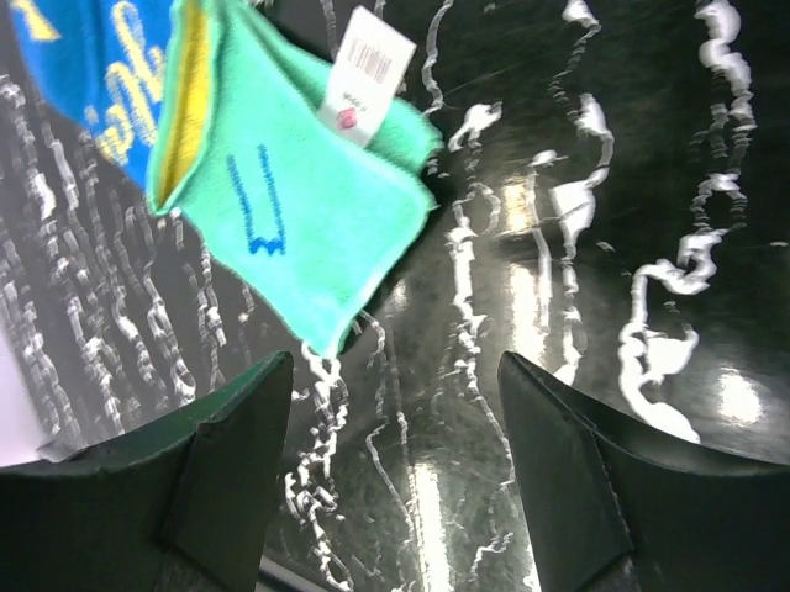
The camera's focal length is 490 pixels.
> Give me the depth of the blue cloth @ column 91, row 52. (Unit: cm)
28.2 centimetres
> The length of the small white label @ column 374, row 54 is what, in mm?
47 millimetres
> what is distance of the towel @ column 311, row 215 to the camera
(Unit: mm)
235 millimetres
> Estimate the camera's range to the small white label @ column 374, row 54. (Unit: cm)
19.6 centimetres
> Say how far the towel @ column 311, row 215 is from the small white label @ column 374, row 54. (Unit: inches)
3.1 inches
